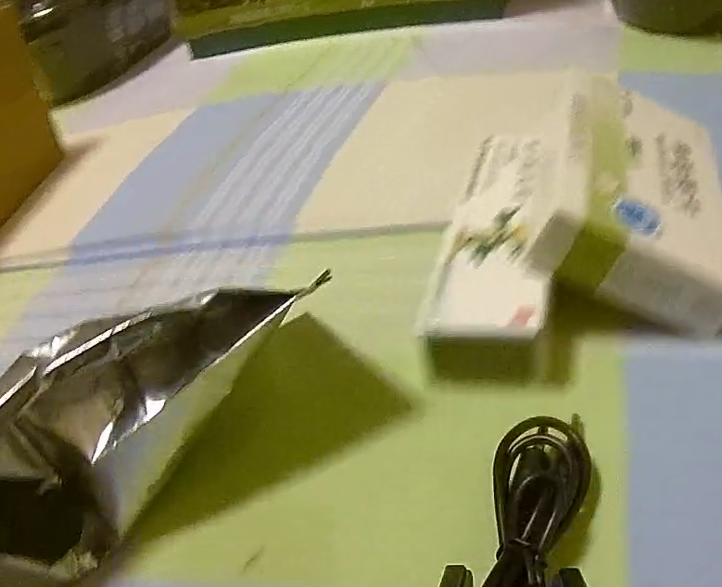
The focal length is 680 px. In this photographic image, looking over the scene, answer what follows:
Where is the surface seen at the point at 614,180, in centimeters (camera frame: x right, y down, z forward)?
(8.3, -4.0, 22.2)

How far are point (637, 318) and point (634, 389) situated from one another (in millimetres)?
35

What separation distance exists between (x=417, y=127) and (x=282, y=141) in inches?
3.21

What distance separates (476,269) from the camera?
0.749 ft

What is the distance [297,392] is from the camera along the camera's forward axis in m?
0.24

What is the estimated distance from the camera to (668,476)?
0.18m

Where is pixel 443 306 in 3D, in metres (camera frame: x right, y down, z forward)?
(0.026, 0.004, 0.218)

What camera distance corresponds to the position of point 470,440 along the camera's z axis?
0.673ft

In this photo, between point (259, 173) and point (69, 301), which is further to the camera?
point (259, 173)

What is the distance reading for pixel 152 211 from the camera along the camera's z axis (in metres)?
0.38

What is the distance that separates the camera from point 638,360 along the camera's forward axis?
21.4 centimetres

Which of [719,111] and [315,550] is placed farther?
[719,111]

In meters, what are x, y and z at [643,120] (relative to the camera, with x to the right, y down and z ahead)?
(0.112, -0.075, 0.263)

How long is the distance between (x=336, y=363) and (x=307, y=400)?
1.8cm

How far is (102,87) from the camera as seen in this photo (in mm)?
615

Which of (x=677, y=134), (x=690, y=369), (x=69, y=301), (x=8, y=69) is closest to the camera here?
(x=690, y=369)

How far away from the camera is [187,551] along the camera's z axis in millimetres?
197

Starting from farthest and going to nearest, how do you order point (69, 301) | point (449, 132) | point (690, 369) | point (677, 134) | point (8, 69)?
1. point (8, 69)
2. point (449, 132)
3. point (69, 301)
4. point (677, 134)
5. point (690, 369)

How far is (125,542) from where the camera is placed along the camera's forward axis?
204mm

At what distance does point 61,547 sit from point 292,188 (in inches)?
8.70

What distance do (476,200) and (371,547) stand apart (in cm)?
13.7

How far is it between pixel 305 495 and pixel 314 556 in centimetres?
2.3

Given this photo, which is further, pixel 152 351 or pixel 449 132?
pixel 449 132
